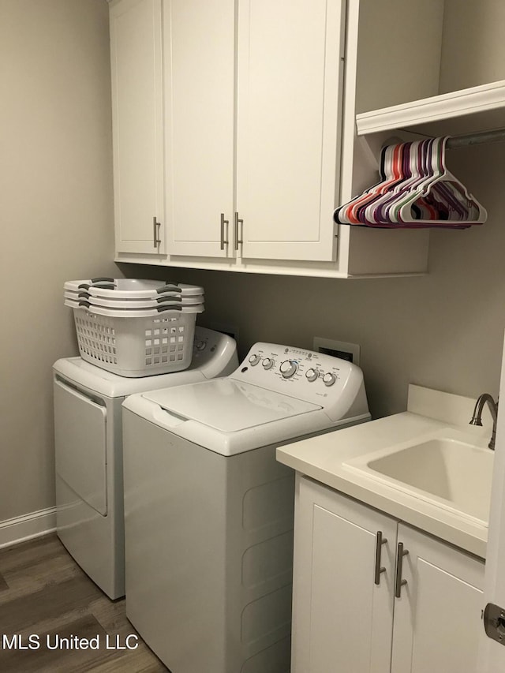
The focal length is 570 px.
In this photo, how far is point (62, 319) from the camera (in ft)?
8.88

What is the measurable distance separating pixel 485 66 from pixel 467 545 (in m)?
1.32

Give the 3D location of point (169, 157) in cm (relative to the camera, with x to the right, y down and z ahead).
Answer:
(-33, -72, 229)

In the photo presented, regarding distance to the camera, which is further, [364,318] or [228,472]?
[364,318]

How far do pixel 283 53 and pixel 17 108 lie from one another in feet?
4.38

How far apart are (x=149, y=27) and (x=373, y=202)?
4.72 feet

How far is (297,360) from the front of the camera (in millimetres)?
2121

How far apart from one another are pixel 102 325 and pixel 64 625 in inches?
45.1

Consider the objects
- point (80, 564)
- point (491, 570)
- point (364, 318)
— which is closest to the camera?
point (491, 570)

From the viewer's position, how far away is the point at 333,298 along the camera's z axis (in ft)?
7.30

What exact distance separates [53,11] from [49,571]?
2451 mm

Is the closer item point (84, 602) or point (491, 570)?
point (491, 570)

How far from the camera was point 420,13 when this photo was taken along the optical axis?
168 centimetres

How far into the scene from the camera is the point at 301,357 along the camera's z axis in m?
2.12

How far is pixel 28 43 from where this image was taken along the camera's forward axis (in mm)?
2461

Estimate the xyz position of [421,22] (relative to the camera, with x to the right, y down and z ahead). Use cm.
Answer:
(50, -93, 169)

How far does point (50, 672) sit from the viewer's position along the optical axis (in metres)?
1.92

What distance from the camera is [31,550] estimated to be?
2.66 m

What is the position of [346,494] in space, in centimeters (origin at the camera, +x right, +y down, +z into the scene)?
(23, 39, 143)

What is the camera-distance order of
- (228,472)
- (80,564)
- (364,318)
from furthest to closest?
(80,564)
(364,318)
(228,472)

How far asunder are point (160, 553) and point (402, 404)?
38.0 inches

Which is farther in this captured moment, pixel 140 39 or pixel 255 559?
pixel 140 39

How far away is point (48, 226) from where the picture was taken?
103 inches
